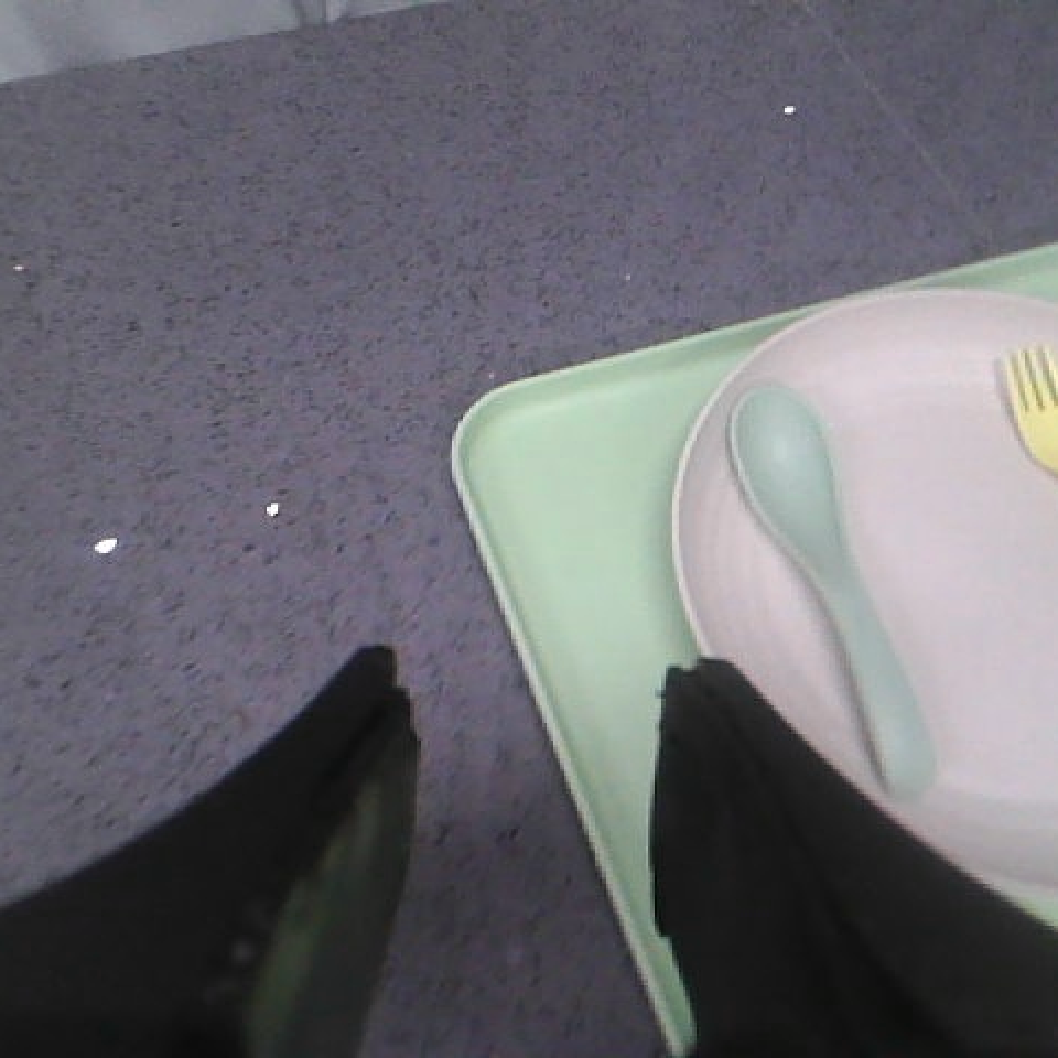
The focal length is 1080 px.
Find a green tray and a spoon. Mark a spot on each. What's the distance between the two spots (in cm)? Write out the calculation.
Green tray: at (567, 452), depth ≈ 39.6 cm
Spoon: at (772, 430), depth ≈ 38.0 cm
Offset across the image ≈ 7.2 cm
Depth offset = 39.6 - 38.0 = 1.6 cm
Total distance = √(offset across the image² + depth offset²) = √(7.2² + 1.6²) = 7.4 cm
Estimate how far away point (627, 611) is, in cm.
36.5
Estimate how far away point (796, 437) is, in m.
0.380
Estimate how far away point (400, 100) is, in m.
0.501
